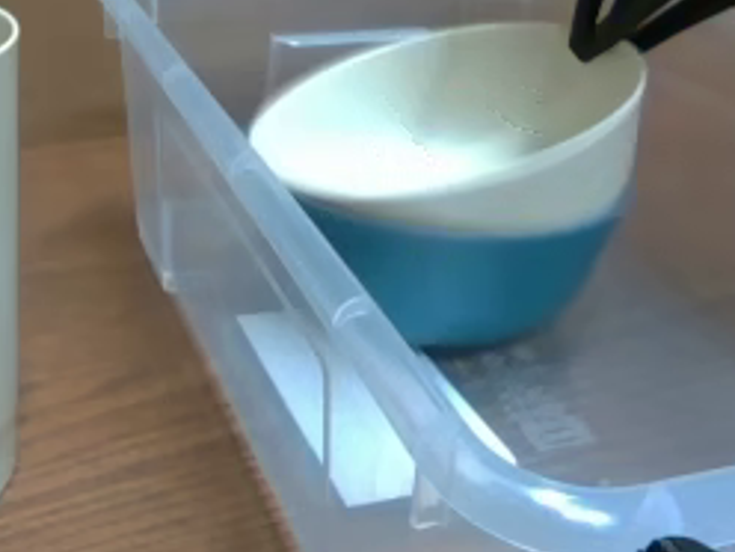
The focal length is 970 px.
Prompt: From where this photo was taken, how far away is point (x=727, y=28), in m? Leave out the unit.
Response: 0.464

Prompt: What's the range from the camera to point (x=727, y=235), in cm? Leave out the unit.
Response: 48.1

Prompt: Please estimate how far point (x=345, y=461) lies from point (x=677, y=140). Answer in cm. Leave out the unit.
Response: 30.5

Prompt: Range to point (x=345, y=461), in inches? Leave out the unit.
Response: 10.3

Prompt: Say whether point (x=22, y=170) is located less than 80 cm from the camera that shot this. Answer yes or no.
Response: Yes.

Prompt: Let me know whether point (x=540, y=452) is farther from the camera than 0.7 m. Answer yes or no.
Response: No.

